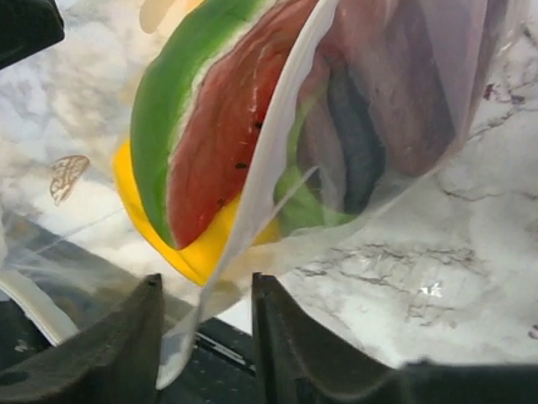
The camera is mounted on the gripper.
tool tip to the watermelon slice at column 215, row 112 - 63 millimetres.
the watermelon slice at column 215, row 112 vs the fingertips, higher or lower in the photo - Higher.
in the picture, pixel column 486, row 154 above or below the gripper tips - Above.
